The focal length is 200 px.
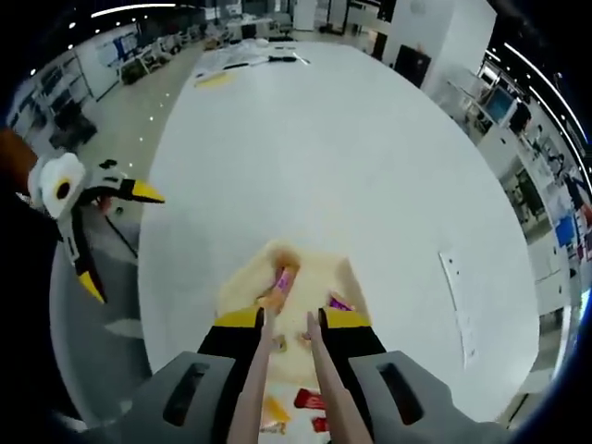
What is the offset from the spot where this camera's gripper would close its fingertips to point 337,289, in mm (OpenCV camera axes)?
(56, 44, 151)

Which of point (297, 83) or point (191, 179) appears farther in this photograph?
point (297, 83)

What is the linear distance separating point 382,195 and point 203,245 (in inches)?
13.96

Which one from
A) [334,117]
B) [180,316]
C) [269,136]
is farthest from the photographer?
[334,117]

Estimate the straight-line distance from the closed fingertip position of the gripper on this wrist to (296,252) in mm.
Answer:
158

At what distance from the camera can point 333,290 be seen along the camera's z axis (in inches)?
10.95

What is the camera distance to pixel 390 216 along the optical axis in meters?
0.348

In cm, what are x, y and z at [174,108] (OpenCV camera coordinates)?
(-42.2, -41.0, 51.7)

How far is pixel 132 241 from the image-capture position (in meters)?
0.297

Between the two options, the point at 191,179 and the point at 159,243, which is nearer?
the point at 159,243

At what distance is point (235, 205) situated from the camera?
0.344m

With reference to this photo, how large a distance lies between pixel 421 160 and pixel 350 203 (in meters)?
0.288

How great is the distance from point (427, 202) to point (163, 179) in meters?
0.607

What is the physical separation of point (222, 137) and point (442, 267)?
1.895 feet

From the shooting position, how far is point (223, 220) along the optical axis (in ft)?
1.084

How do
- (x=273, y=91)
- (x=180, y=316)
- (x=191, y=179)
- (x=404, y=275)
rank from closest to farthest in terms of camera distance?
(x=180, y=316), (x=404, y=275), (x=191, y=179), (x=273, y=91)

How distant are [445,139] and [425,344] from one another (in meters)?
0.675

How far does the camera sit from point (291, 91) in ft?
1.815

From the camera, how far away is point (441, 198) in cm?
37.9

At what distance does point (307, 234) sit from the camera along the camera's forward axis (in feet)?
1.067

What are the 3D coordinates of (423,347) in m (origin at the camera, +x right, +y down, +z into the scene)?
(0.230, 0.218, 0.236)

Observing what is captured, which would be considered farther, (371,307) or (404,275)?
(404,275)

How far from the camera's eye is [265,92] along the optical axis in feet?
1.782

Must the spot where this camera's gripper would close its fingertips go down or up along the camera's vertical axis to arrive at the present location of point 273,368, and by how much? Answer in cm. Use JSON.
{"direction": "down", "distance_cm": 15.3}

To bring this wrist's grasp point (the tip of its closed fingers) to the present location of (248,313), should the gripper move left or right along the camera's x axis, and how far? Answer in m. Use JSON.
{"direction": "left", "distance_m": 0.035}

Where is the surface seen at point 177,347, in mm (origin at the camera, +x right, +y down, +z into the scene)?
(-185, 199, 227)

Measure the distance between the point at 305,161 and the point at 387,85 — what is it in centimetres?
71.3
